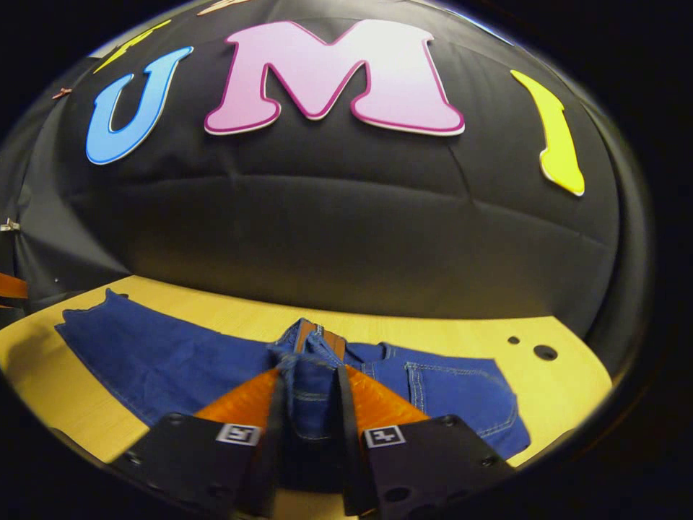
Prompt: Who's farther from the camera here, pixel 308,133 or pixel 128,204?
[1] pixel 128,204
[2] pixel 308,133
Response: [1]

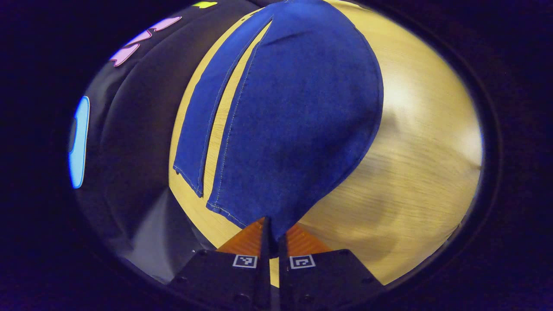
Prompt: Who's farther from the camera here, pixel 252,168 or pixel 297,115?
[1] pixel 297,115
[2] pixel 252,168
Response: [2]

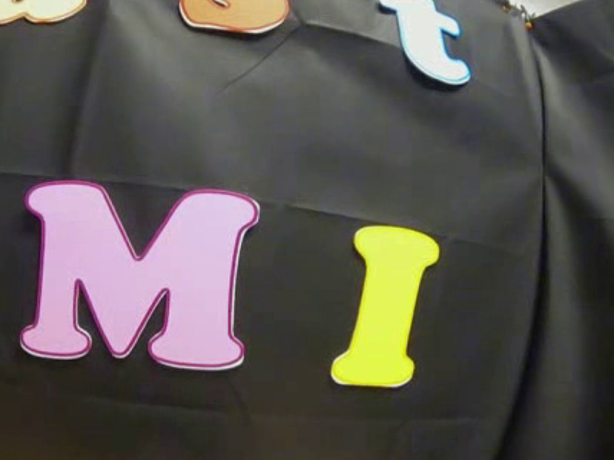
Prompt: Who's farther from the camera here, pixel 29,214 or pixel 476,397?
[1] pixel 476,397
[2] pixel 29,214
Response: [1]

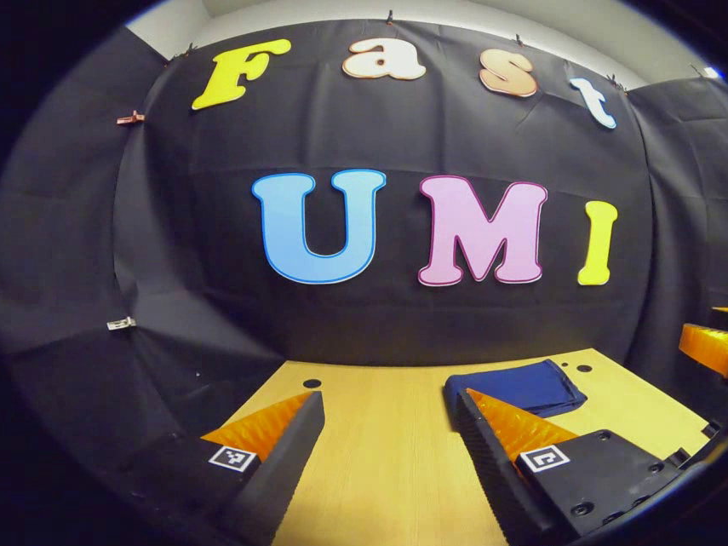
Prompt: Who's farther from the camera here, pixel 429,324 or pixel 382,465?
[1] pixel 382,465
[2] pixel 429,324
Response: [2]

